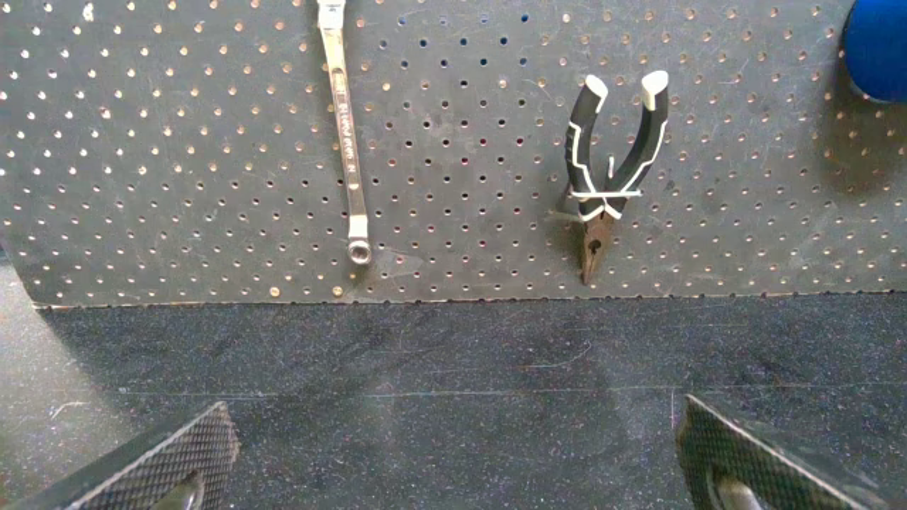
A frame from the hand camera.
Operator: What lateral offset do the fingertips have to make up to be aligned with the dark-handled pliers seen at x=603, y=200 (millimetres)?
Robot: Right 91 mm
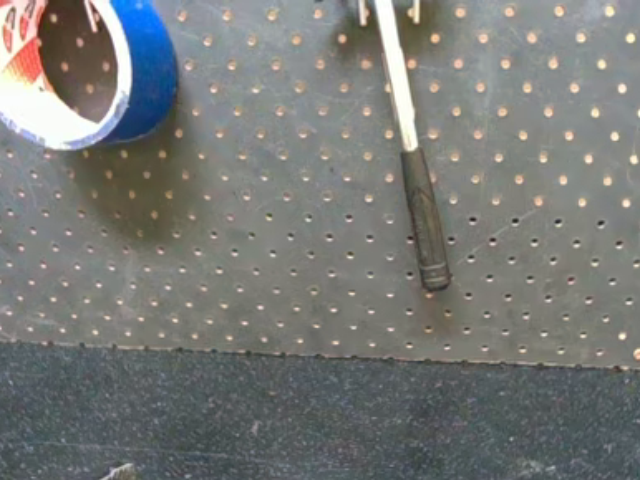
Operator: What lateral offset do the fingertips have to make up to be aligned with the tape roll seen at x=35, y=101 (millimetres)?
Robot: Left 205 mm
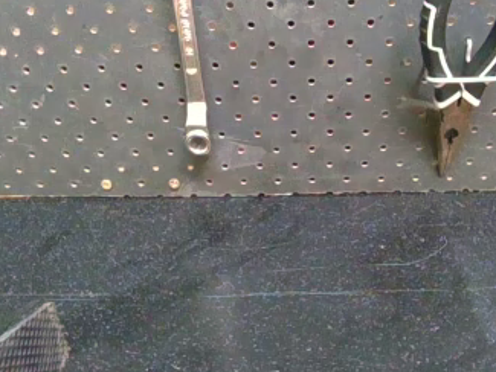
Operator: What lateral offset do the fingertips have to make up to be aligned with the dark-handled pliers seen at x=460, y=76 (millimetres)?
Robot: Right 90 mm
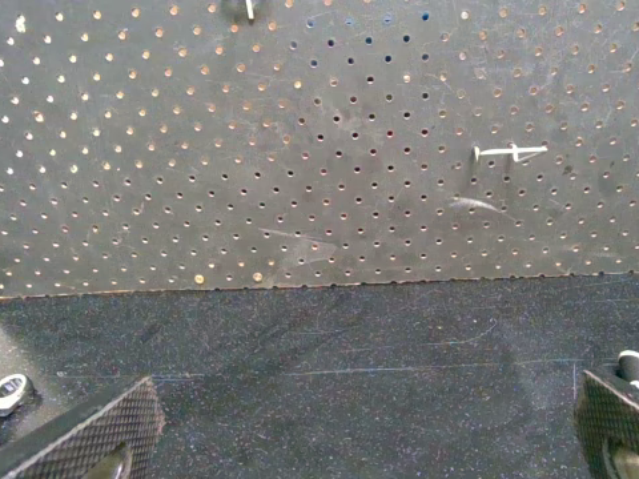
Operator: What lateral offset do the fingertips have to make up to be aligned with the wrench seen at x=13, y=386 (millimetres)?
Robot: Left 249 mm
